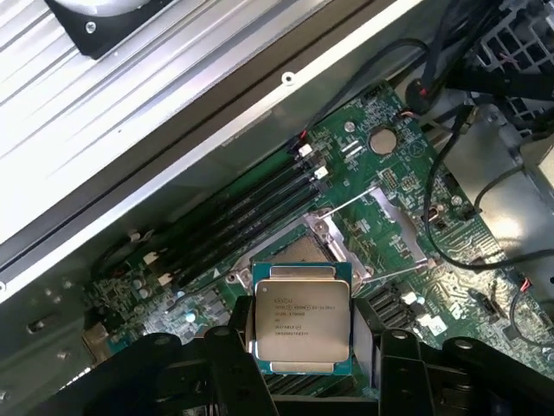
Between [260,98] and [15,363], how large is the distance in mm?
191

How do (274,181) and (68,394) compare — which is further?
(274,181)

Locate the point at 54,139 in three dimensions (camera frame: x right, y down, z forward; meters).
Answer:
(-0.203, -0.065, 0.307)

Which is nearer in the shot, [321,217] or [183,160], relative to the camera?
[183,160]

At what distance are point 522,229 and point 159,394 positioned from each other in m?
0.295

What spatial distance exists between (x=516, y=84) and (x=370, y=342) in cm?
21.0

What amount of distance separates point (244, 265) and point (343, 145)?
0.124 m

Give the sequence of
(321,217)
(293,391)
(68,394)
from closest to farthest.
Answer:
(68,394) → (321,217) → (293,391)

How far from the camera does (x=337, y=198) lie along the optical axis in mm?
271

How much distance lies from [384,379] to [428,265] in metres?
0.208

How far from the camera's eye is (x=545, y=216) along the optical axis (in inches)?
10.67

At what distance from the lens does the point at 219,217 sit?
0.909ft

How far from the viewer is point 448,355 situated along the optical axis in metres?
0.097

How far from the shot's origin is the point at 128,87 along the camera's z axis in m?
0.301

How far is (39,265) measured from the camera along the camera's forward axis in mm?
131

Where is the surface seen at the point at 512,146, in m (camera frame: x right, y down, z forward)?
(0.191, -0.053, 0.273)

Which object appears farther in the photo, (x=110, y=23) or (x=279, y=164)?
(x=110, y=23)

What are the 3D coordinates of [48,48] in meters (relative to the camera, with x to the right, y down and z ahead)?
(-0.207, -0.149, 0.307)

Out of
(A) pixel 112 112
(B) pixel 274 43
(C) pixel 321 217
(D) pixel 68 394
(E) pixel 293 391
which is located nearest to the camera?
(D) pixel 68 394

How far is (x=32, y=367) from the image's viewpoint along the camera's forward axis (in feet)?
0.630

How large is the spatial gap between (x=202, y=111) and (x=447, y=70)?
223 mm

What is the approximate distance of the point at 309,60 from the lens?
0.120 m

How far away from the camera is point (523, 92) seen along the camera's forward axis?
0.712ft
